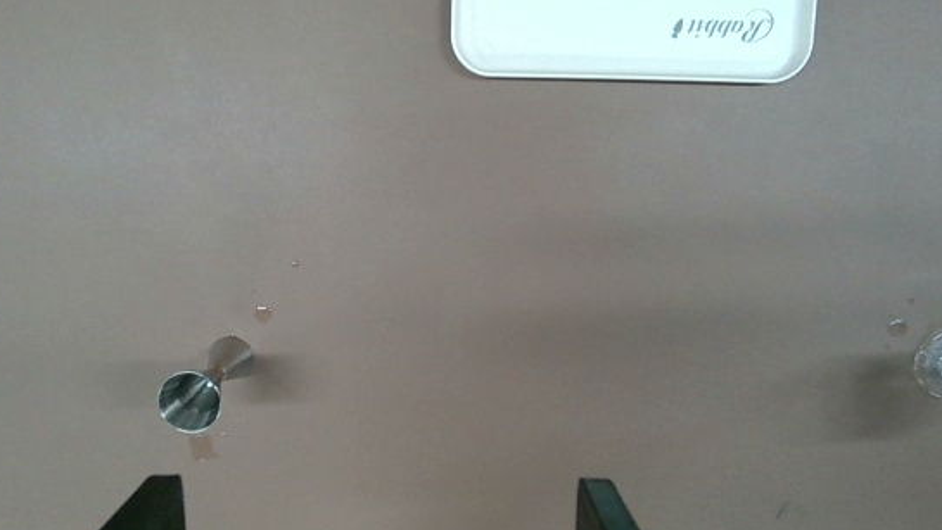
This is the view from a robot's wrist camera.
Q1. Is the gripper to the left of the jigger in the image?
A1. no

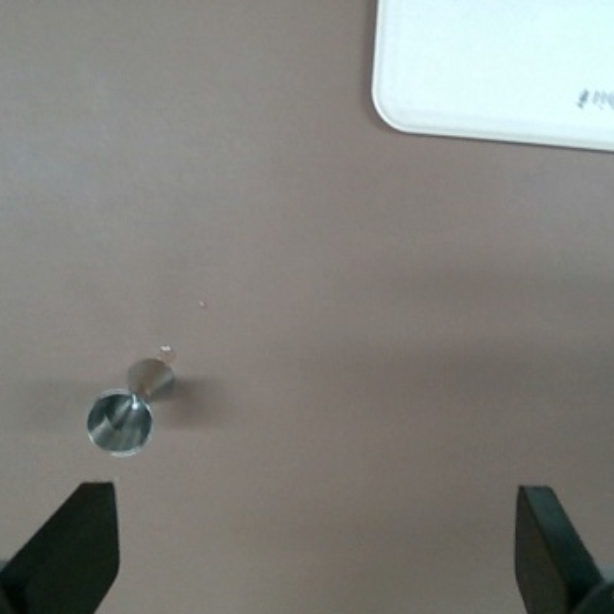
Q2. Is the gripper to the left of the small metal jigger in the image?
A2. no

